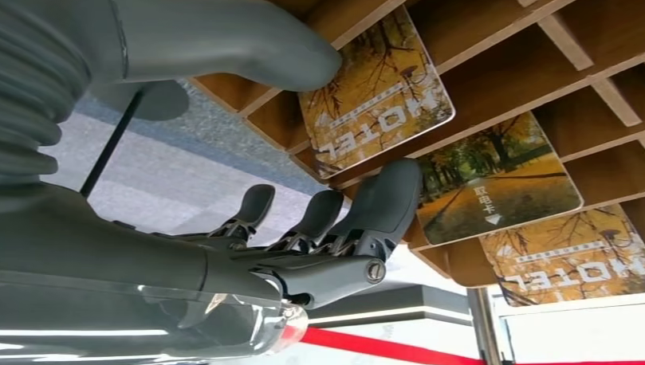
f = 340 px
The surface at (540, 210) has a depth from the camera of 119 mm.
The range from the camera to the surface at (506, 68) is 124 mm.
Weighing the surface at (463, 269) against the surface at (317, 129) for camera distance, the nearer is the surface at (317, 129).
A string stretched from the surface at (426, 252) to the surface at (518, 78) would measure 86 mm.
